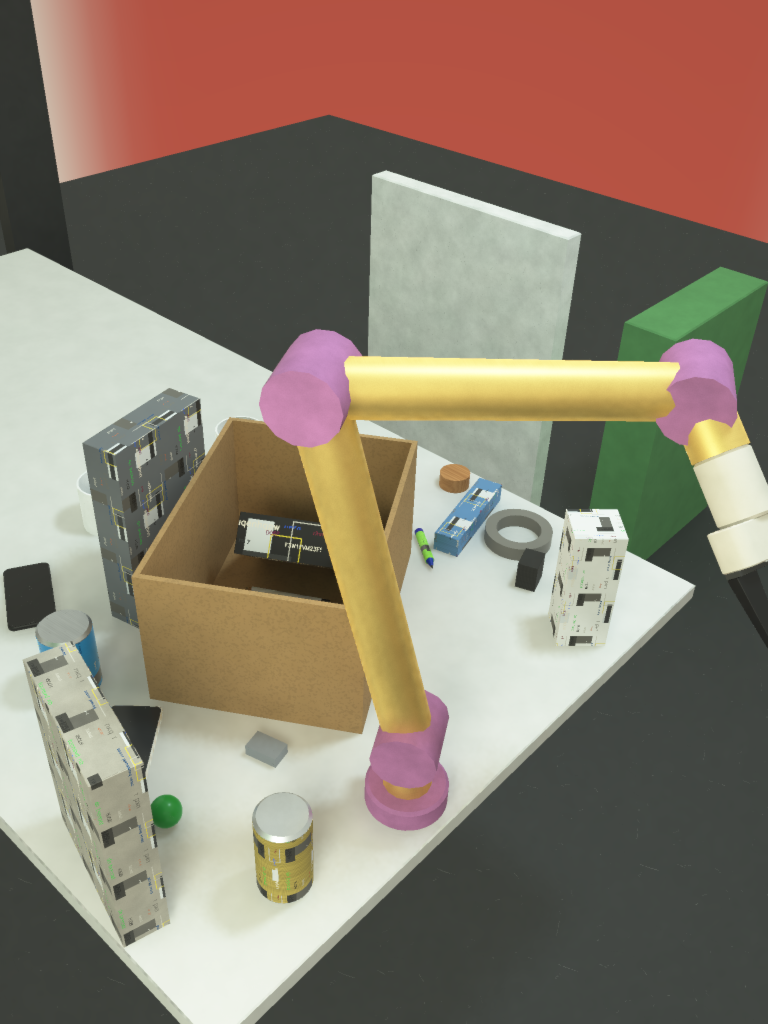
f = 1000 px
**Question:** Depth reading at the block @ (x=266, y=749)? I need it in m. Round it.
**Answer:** Maybe 1.3 metres.

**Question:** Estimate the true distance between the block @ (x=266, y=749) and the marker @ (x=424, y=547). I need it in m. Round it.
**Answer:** About 0.5 metres.

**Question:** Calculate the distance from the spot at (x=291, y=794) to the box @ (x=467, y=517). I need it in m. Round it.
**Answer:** approx 0.7 metres

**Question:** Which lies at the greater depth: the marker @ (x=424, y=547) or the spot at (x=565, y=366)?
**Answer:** The marker @ (x=424, y=547) lies farther out.

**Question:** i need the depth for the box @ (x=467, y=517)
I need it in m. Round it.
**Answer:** About 1.7 metres from the camera.

